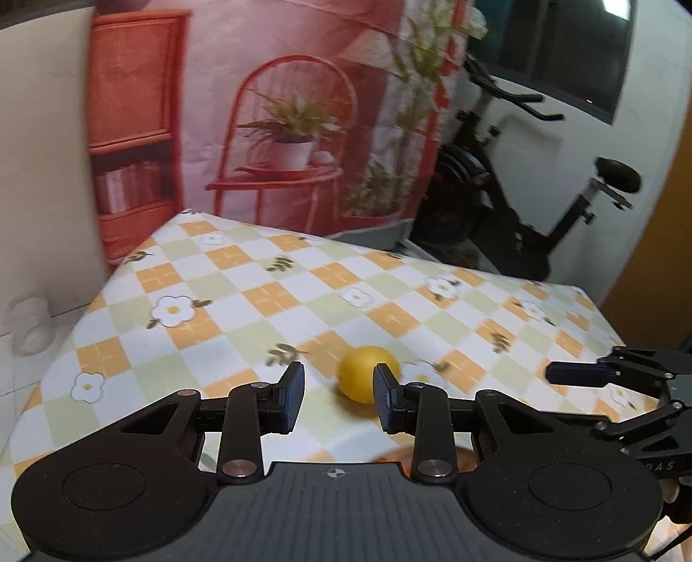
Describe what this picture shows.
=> A black robotic gripper is held over a table with a checkered floral cloth and a round yellow object on it, with a printed backdrop and an exercise bike behind.
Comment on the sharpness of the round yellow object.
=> Slightly blurry
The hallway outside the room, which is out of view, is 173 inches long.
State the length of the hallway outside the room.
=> 173 inches
Which sits in front relative to the camera, the exercise bike at (x=515, y=243) or the table at (x=264, y=302)? Reply in plain English.
=> The table sits closer.
the depth at pixel (x=223, y=88), in cm? Reply in plain English.
=> 63.2 centimeters from the camera.
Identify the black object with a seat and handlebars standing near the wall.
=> It is an exercise bike.
